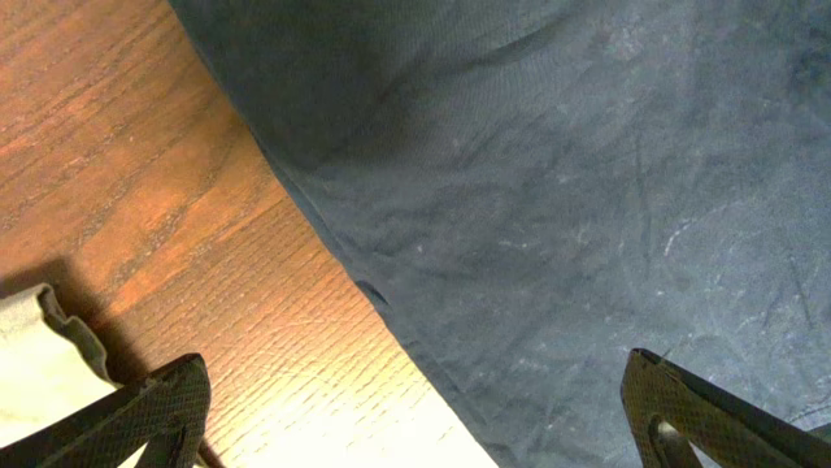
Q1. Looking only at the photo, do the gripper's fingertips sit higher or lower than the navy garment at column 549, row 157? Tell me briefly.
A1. In the photo, the gripper's fingertips appear lower than the navy garment at column 549, row 157.

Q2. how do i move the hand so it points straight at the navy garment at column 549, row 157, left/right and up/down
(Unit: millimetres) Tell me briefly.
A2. Just 68 mm to the right and 18 mm up.

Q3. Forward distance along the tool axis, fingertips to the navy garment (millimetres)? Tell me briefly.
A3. 135 mm.

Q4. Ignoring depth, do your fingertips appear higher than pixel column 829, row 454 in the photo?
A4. Yes.

